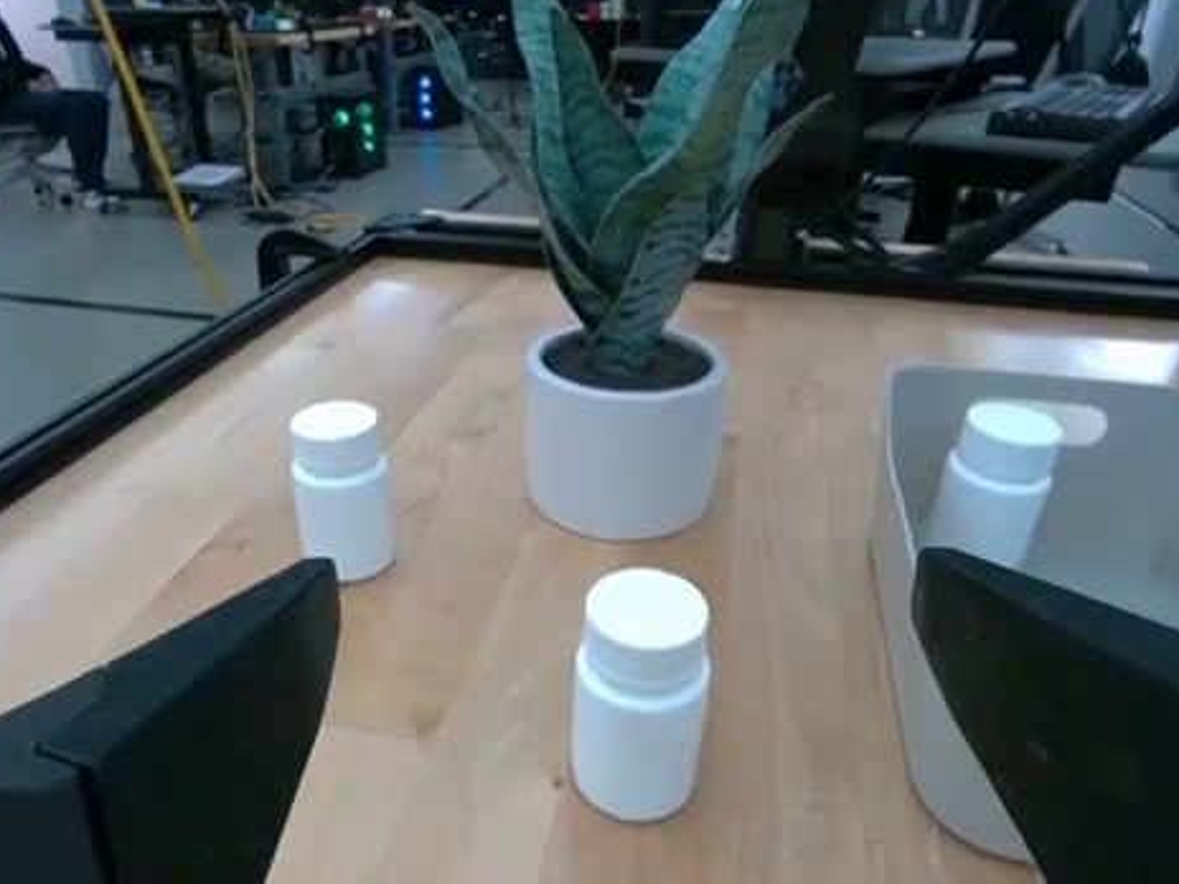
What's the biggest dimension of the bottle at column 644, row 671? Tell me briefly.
Around 0.080 m long.
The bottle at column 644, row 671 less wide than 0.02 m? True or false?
false
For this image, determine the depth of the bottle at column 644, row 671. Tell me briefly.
The depth is 0.230 m.
